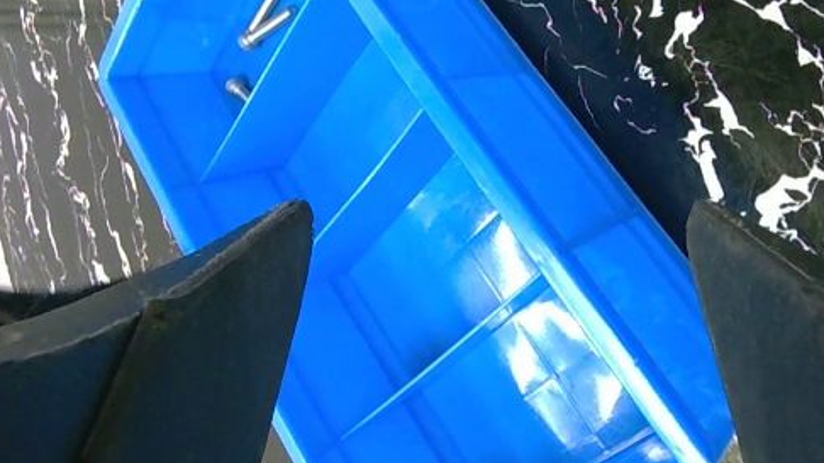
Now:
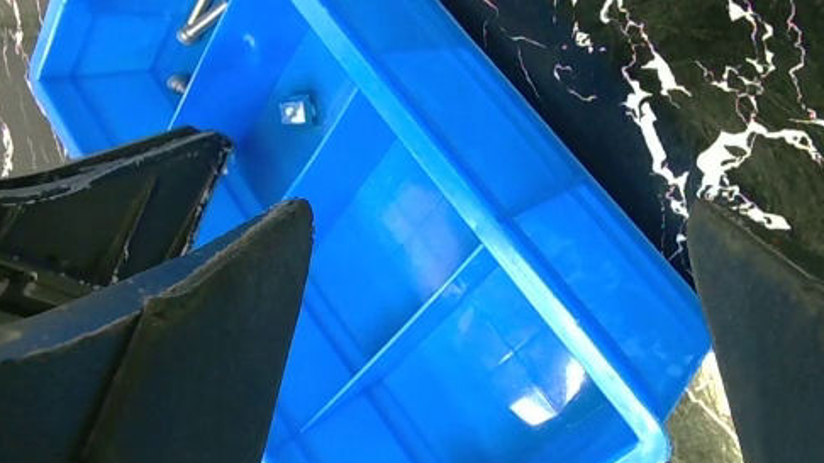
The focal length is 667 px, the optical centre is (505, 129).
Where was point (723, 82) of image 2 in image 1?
[787, 125]
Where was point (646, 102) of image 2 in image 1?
[707, 140]
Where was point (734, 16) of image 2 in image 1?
[803, 61]
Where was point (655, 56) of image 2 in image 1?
[718, 95]
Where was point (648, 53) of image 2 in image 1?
[711, 91]
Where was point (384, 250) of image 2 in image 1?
[431, 264]
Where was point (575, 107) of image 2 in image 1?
[634, 139]
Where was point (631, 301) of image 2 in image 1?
[685, 339]
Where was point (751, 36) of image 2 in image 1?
[819, 82]
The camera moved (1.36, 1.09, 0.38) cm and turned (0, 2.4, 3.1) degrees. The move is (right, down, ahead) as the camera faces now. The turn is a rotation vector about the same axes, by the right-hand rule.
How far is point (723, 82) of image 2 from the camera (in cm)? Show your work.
Match in image 1: (787, 125)
Lens distortion: small
Corrected for the turn = (787, 125) rotated by (0, -2.4, -3.1) degrees = (754, 111)
Shift in x = 754 - 723 = 31 px
Pixels from centre = 754 - 505 = 249 px
Depth = (focal length * move right - pixels from centre * move ahead) / shift = (667 * 1.36 - 249 * 0.38) / 31 = (907.12 - 94.62) / 31 = 812.5 / 31 = 26.2 cm
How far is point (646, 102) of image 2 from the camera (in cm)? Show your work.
Match in image 1: (707, 140)
Lens distortion: small
Corrected for the turn = (707, 140) rotated by (0, -2.4, -3.1) degrees = (677, 130)
Shift in x = 677 - 646 = 31 px
Pixels from centre = 677 - 505 = 172 px
Depth = (focal length * move right - pixels from centre * move ahead) / shift = (667 * 1.36 - 172 * 0.38) / 31 = (907.12 - 65.36) / 31 = 841.76 / 31 = 27.2 cm
